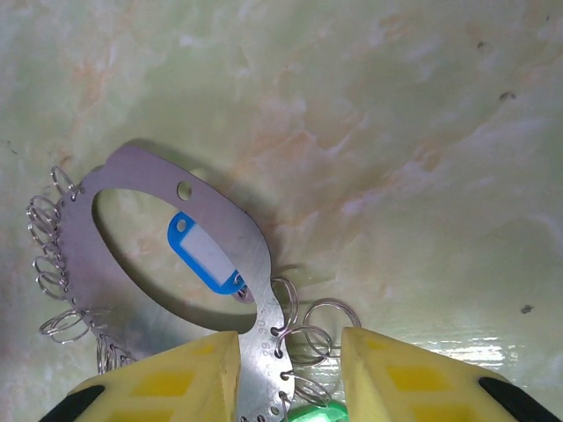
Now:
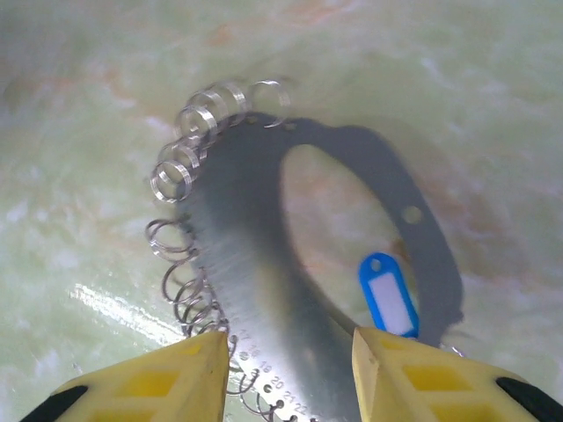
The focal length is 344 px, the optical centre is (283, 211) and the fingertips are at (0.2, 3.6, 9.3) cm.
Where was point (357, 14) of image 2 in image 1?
[119, 57]
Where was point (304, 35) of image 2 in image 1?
[102, 106]
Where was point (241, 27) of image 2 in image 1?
[69, 140]
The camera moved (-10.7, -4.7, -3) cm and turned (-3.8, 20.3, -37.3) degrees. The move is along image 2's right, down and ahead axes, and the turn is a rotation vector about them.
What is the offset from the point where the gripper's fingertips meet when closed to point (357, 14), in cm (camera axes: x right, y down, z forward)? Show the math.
Same point in image 1: (119, 57)
Lens distortion: small
Corrected for the turn = (119, 57) rotated by (3.8, -20.3, 37.3) degrees = (117, -136)
Disparity in x = 117 - 357 = -240 px
Pixels from centre = 117 - 283 = -166 px
Depth = (focal length * move right - pixels from centre * move ahead) / disparity = (344 * (-10.7) - (-166) * (-3)) / (-240) = (-3680.8 - 498) / (-240) = -4178.8 / (-240) = 17.4 cm
Right of the camera = (x - centre x) * depth / focal length = (357 - 283) * 17.4 / 344 = 3.7 cm
Down from the camera = (y - centre y) * depth / focal length = (14 - 211) * 17.4 / 344 = -10.0 cm
From the fingertips = (right, down, depth) - fingertips = (3.7, -10.0, 17.4) - (0.2, 3.6, 9.3) = (3.5, -13.6, 8.1) cm
Between the fingers? no
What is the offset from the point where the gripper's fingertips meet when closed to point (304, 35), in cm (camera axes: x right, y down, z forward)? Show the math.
Same point in image 1: (102, 106)
Lens distortion: small
Corrected for the turn = (102, 106) rotated by (3.8, -20.3, 37.3) degrees = (58, -109)
Disparity in x = 58 - 304 = -246 px
Pixels from centre = 58 - 283 = -225 px
Depth = (focal length * move right - pixels from centre * move ahead) / disparity = (344 * (-10.7) - (-225) * (-3)) / (-246) = (-3680.8 - 675) / (-246) = -4355.8 / (-246) = 17.7 cm
Right of the camera = (x - centre x) * depth / focal length = (304 - 283) * 17.7 / 344 = 1.1 cm
Down from the camera = (y - centre y) * depth / focal length = (35 - 211) * 17.7 / 344 = -9.1 cm
From the fingertips = (right, down, depth) - fingertips = (1.1, -9.1, 17.7) - (0.2, 3.6, 9.3) = (0.9, -12.7, 8.4) cm
Between the fingers? no
